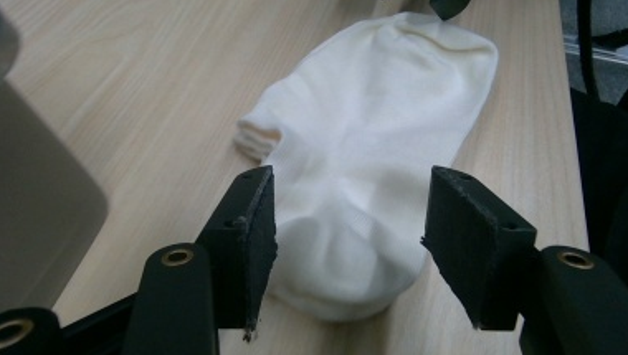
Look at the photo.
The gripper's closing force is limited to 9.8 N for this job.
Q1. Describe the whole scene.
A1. A white sock lies on a light wood-grain tabletop, with the black jaws of a gripper on either side of its near end. A smooth grey object is at the left edge. Past the table's right edge there are dark items and a black cable.

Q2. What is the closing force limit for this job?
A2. 9.8 N

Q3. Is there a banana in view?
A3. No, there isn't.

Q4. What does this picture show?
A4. A white sock lies on a light wood surface between two dark gripper jaws.

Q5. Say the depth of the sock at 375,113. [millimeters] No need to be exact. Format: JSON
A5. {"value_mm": 154}

